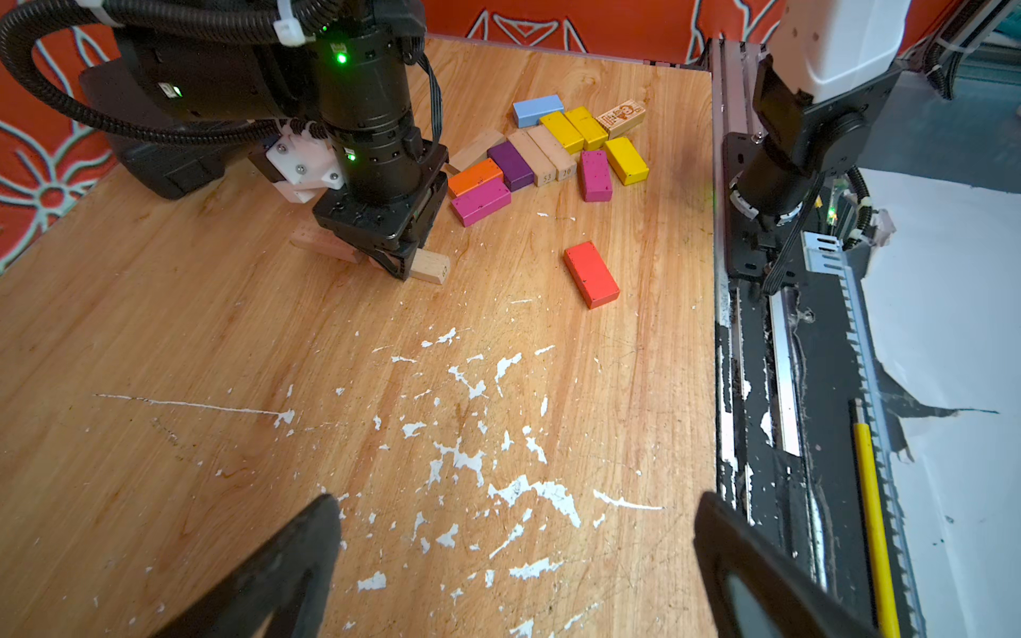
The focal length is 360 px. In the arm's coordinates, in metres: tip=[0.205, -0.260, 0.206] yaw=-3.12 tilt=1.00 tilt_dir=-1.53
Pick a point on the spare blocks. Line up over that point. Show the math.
Spare blocks: pixel (553, 149)
Going straight down, the gripper lands at: (526, 523)
Offset right in the picture ≈ 0.038 m
Offset up in the picture ≈ 0.358 m
Picture right, in the arm's axes = (cos(yaw), sin(yaw)) = (cos(-3.12), sin(-3.12)) = (-1.000, -0.022)
Picture up, in the arm's axes = (-sin(yaw), cos(yaw)) = (0.022, -1.000)
Move = offset right · picture right + offset up · picture up = 0.038 · (-1.000, -0.022) + 0.358 · (0.022, -1.000) = (-0.030, -0.359) m
Target = tip + move = (0.205, -0.260) + (-0.030, -0.359) = (0.175, -0.619) m
Length of the move = √((-0.030)² + (-0.359)²) = 0.360 m
Lined up already (within 0.02 m)? 0.360 ≥ 0.02, so no
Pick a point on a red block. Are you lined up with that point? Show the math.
Red block: pixel (590, 274)
Going straight down, the gripper lands at: (526, 523)
Offset right in the picture ≈ 0.064 m
Offset up in the picture ≈ 0.194 m
Picture right, in the arm's axes = (cos(yaw), sin(yaw)) = (cos(-3.12), sin(-3.12)) = (-1.000, -0.022)
Picture up, in the arm's axes = (-sin(yaw), cos(yaw)) = (0.022, -1.000)
Move = offset right · picture right + offset up · picture up = 0.064 · (-1.000, -0.022) + 0.194 · (0.022, -1.000) = (-0.060, -0.195) m
Target = tip + move = (0.205, -0.260) + (-0.060, -0.195) = (0.145, -0.455) m
Length of the move = √((-0.060)² + (-0.195)²) = 0.204 m
Lined up (within 0.02 m)? 0.204 ≥ 0.02, so no
